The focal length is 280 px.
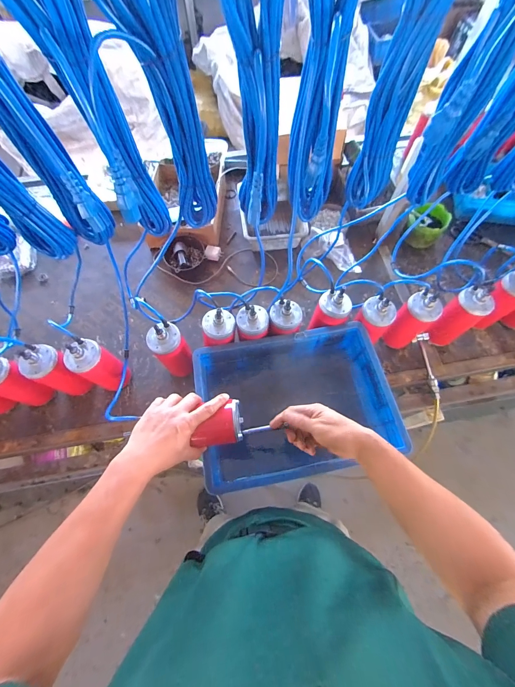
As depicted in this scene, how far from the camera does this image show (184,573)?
0.400 metres

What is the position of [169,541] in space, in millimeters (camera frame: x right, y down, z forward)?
(-396, 888, 1252)

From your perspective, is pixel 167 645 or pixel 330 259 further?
pixel 330 259

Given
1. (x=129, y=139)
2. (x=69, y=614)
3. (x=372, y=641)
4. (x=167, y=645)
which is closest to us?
(x=372, y=641)

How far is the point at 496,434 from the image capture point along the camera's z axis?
140.7 cm

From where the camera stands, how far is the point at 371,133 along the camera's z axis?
44.0 centimetres

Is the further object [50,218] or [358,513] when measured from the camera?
[358,513]

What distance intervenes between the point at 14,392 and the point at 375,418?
0.824 m

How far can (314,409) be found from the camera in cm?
49.3

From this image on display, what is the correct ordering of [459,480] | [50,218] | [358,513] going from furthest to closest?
[459,480], [358,513], [50,218]

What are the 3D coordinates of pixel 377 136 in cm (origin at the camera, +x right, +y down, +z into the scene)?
(18.9, -32.6, 43.9)

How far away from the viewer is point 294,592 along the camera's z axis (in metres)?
0.287

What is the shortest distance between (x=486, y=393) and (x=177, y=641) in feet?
2.597

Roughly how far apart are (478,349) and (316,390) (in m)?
0.491

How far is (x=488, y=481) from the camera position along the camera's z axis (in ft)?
4.500

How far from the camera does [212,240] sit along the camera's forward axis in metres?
0.889

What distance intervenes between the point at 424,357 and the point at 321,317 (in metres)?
0.324

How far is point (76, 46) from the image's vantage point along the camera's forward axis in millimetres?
279

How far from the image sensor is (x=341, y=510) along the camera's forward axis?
1261mm

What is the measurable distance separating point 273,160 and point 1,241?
492 mm

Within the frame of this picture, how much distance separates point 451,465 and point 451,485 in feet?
0.334

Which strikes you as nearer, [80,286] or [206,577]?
[206,577]

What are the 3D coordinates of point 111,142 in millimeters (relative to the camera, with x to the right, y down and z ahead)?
(-170, -235, 325)
